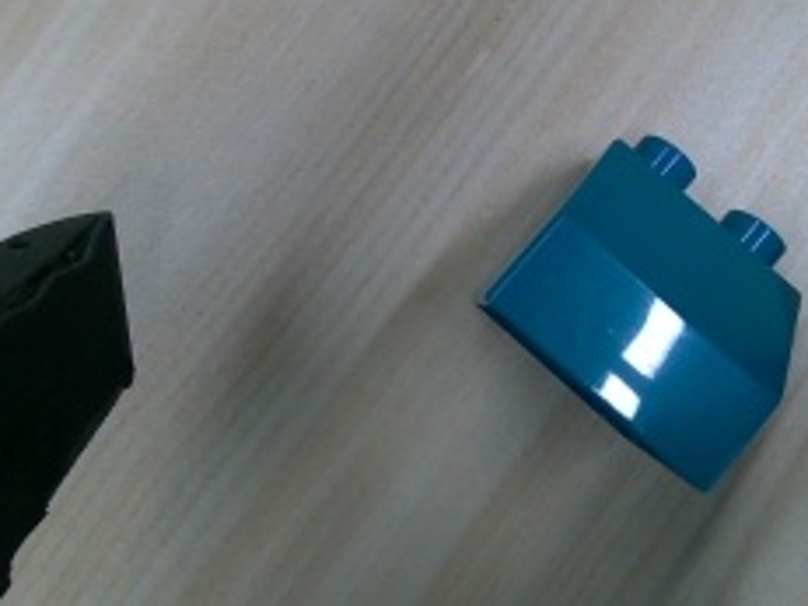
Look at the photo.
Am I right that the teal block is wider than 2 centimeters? Yes.
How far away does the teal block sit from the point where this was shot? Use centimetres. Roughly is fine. 8 centimeters.
